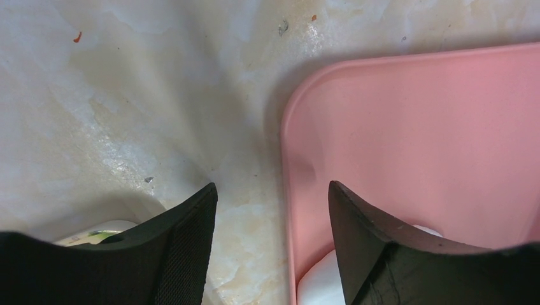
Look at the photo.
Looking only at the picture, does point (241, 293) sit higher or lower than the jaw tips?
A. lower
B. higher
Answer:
A
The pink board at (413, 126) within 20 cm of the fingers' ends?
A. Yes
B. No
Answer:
A
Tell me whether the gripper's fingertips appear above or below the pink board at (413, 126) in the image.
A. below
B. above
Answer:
A
